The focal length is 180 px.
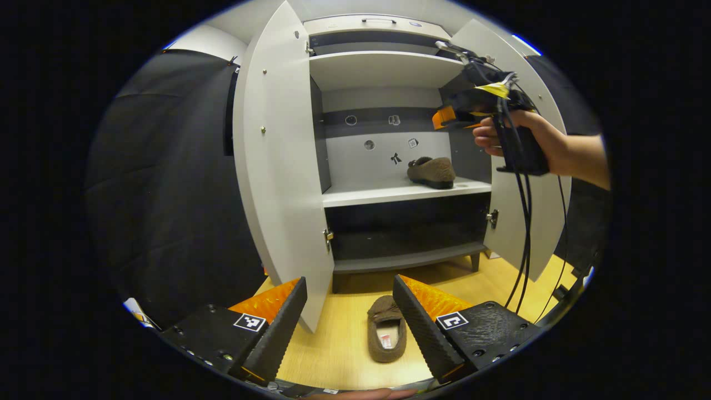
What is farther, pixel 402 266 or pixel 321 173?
pixel 321 173

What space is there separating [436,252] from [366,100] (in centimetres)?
65.4

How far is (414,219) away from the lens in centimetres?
67.9

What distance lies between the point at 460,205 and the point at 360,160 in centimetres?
42.6

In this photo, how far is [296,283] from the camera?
129 millimetres

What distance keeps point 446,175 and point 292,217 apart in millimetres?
367

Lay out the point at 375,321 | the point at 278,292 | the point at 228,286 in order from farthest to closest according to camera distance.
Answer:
the point at 228,286 → the point at 375,321 → the point at 278,292

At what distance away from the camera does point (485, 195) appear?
423 millimetres

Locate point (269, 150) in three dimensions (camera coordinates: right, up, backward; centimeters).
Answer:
(-10.1, 7.0, -18.6)

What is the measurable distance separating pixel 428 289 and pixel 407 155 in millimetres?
619

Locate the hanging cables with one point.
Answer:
(528, 233)

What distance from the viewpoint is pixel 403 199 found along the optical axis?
1.320 ft

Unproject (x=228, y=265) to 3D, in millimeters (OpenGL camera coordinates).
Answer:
(-647, -368, -692)

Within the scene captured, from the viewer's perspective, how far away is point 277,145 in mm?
206

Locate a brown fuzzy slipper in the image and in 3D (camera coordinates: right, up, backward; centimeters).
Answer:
[432, 170], at (20.3, 9.3, -42.1)

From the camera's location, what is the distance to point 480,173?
1.465 feet

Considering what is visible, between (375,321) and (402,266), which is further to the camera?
(402,266)

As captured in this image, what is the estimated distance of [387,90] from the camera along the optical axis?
0.572m

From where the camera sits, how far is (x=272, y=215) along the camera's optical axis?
191 mm
